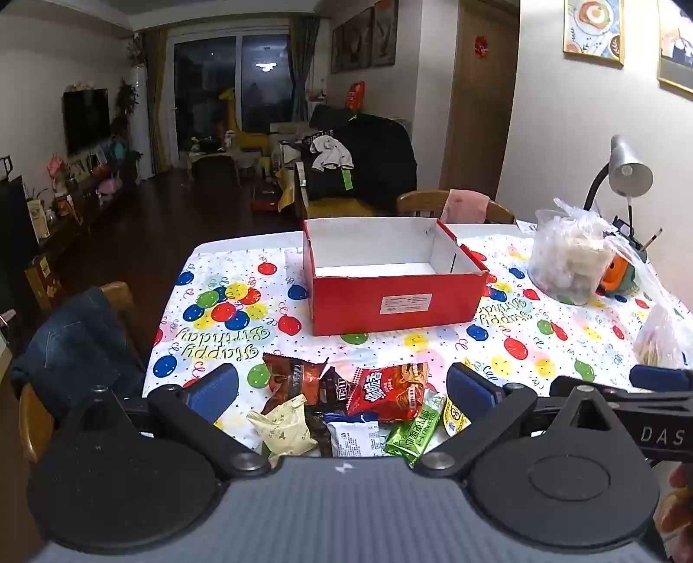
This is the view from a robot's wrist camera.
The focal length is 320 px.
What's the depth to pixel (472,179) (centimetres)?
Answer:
255 centimetres
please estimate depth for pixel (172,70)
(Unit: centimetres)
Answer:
348 centimetres
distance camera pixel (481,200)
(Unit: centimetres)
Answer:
105 centimetres
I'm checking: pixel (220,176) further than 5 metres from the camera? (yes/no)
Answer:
No
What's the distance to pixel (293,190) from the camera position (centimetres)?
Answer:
223 centimetres
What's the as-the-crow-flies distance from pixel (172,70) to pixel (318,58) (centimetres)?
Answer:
220 centimetres
